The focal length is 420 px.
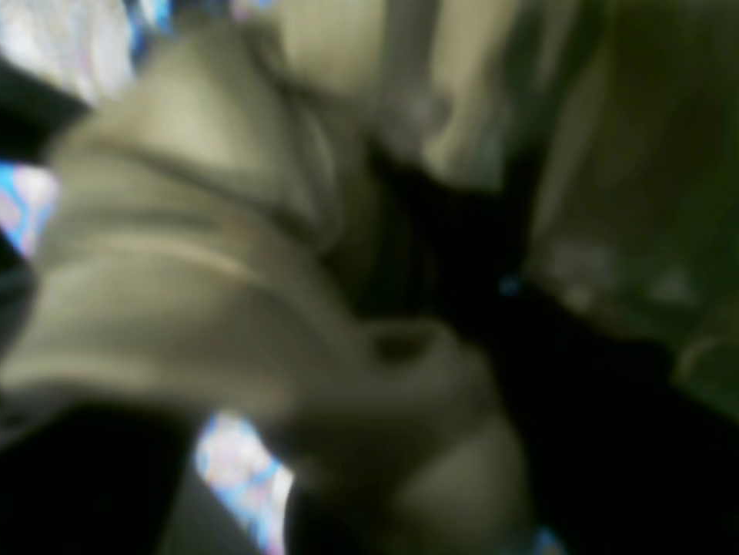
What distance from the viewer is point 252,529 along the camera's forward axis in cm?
22.5

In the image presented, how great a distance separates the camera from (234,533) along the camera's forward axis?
0.747 ft

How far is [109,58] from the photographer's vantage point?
6.12 inches

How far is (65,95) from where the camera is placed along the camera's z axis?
0.537ft

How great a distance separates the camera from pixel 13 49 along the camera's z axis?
0.16 m

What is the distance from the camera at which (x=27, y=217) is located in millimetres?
193

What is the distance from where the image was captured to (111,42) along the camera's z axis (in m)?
0.15

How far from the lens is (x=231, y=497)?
0.22m

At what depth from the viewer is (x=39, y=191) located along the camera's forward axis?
187mm
